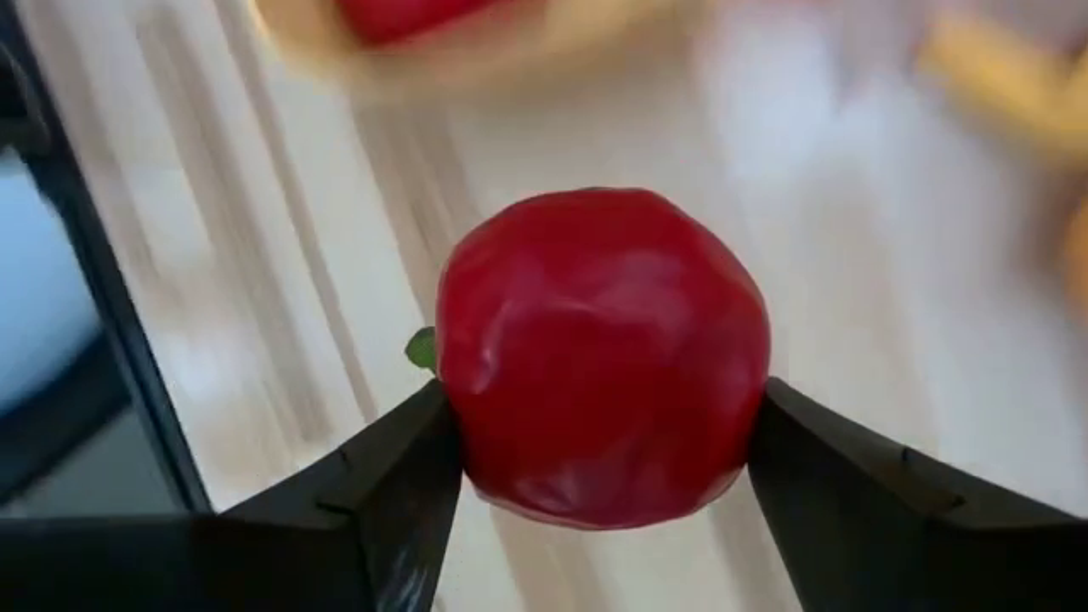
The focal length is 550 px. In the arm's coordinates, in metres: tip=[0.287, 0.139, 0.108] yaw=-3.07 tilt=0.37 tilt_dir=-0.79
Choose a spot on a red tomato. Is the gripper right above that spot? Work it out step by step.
Red tomato: at (594, 356)
Spot straight below the gripper: (604, 404)
Error right in the picture ~ 0.002 m
Error up in the picture ~ 0.013 m
Picture right, in the arm's axes = (cos(yaw), sin(yaw)) = (cos(-3.07), sin(-3.07)) = (-0.997, -0.072)
Picture up, in the arm's axes = (-sin(yaw), cos(yaw)) = (0.072, -0.997)
Move = error right * picture right + error up * picture up = 0.002 * (-0.997, -0.072) + 0.013 * (0.072, -0.997) = (-0.001, -0.013) m
Target = tip + move = (0.287, 0.139) + (-0.001, -0.013) = (0.286, 0.126) m
Length of the move = sqrt((-0.001)**2 + (-0.013)**2) = 0.013 m
Lined up (within 0.02 m)? 0.013 < 0.02, so yes
